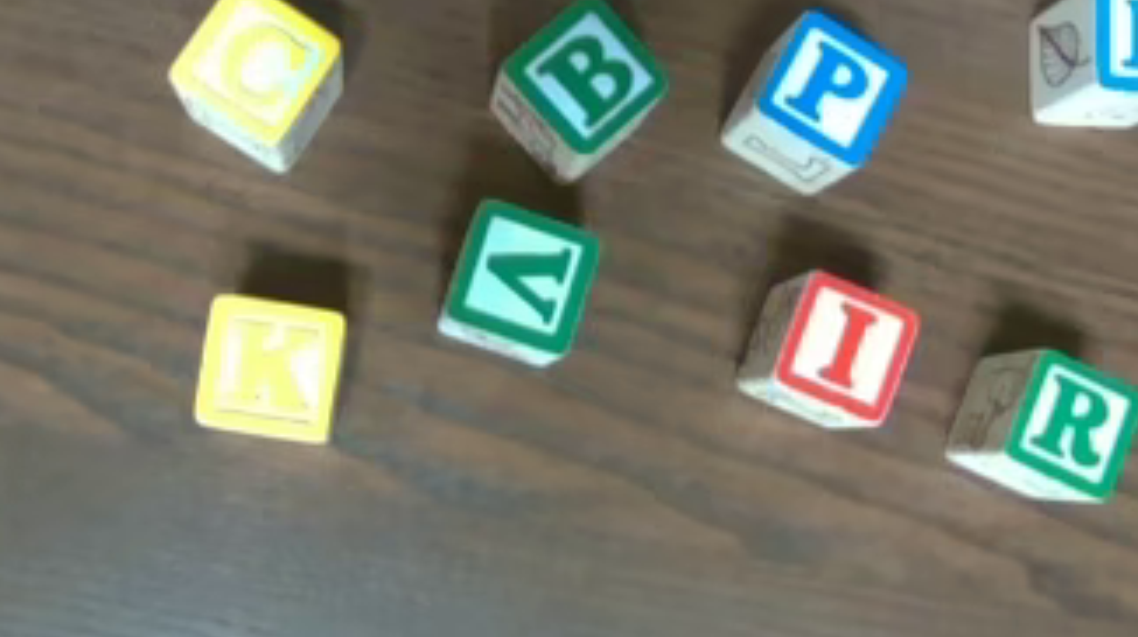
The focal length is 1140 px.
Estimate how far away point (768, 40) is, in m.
0.306
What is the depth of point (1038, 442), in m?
0.276
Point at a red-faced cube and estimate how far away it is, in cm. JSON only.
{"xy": [831, 337], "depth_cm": 27.2}
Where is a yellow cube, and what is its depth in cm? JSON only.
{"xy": [271, 355], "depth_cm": 25.8}
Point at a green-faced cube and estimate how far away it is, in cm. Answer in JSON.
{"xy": [1052, 414], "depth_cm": 27.7}
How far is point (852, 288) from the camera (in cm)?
27.3
